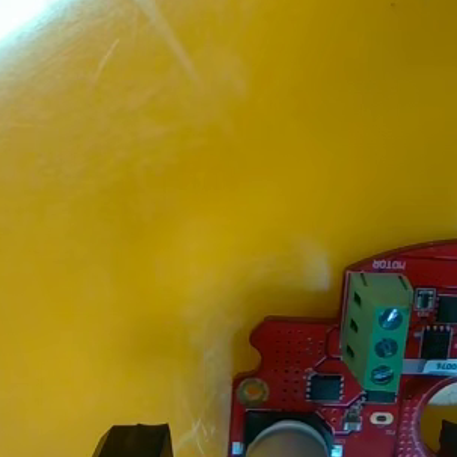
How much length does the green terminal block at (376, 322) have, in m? 0.020
